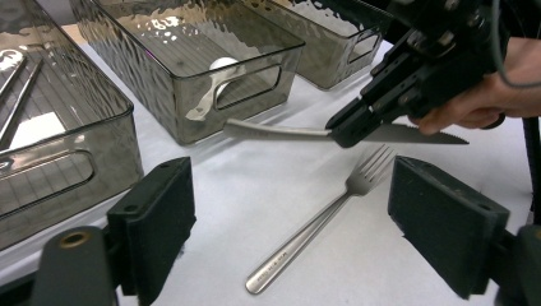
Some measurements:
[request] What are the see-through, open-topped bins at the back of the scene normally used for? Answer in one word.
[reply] Storage
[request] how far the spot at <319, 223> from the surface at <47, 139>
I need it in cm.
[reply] 19.7 cm.
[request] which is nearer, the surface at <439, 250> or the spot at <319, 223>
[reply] The surface at <439, 250>.
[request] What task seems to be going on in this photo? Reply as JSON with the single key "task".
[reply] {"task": "sorting cutlery into bins"}
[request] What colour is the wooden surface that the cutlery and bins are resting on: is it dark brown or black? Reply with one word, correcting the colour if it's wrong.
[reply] White
